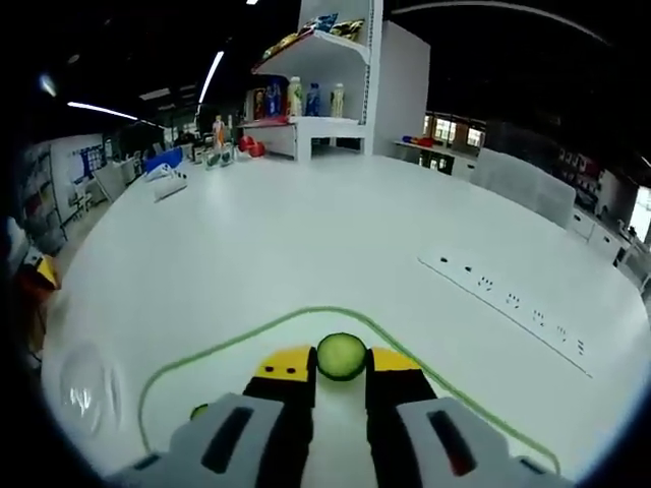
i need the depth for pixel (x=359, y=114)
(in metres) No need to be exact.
0.84 metres.
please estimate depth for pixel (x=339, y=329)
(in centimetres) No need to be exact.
16 centimetres.
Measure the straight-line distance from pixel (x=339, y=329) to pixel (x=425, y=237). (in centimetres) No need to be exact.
20 centimetres.
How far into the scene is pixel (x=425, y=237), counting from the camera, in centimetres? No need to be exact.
29 centimetres.
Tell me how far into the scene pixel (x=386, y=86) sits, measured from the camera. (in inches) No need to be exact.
79 inches.
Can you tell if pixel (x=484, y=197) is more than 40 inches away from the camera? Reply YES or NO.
NO.
